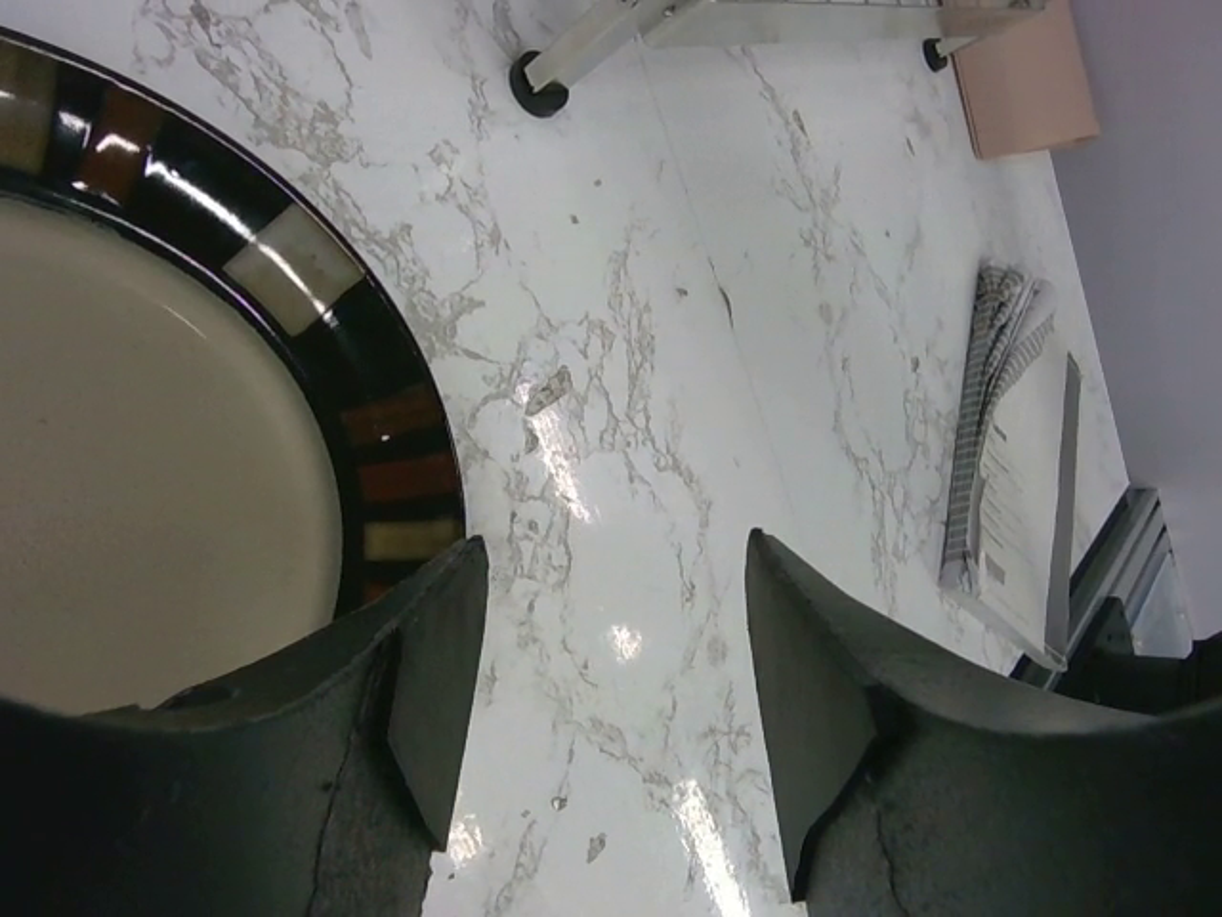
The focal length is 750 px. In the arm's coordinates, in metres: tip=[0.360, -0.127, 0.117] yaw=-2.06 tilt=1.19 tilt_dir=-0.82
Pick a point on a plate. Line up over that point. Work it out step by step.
Plate: at (231, 469)
Where the gripper would land: (397, 574)
Gap right in the picture ≈ -0.052 m
Gap up in the picture ≈ 0.026 m
Picture right, in the arm's axes = (cos(yaw), sin(yaw)) = (cos(-2.06), sin(-2.06)) = (-0.470, -0.883)
Picture up, in the arm's axes = (-sin(yaw), cos(yaw)) = (0.883, -0.470)
Move = gap right × picture right + gap up × picture up = -0.052 × (-0.470, -0.883) + 0.026 × (0.883, -0.470) = (0.047, 0.034) m
Goal = tip + move = (0.360, -0.127) + (0.047, 0.034) = (0.407, -0.093) m
Length of the move = √(0.047² + 0.034²) = 0.058 m
Lined up already (within 0.02 m)? 0.058 ≥ 0.02, so no
